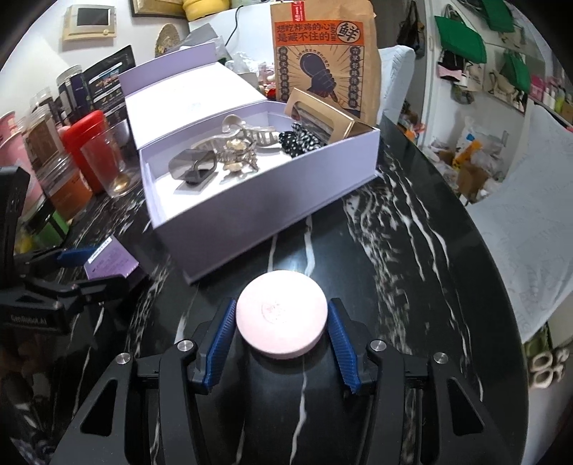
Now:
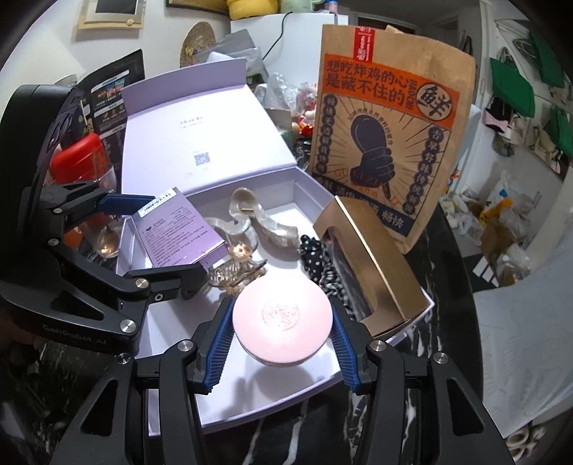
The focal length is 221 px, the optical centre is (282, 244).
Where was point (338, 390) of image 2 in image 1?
[333, 207]
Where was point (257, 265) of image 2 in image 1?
[249, 148]
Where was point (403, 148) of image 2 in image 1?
[336, 66]
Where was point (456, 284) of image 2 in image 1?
[412, 155]
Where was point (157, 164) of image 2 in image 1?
[161, 115]
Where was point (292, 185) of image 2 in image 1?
[266, 114]
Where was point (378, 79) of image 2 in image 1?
[310, 29]
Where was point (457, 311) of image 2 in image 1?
[418, 167]
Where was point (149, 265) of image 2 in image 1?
[161, 183]
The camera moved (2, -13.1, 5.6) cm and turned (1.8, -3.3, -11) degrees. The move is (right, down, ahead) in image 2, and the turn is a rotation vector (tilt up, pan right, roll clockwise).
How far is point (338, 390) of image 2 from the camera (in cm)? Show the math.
Same point in image 1: (333, 207)
Lens distortion: too large to triangulate
Depth by eye ≈ 14.1 cm
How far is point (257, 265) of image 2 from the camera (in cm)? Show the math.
Same point in image 1: (249, 148)
Lens distortion: too large to triangulate
Depth by eye ≈ 19.8 cm
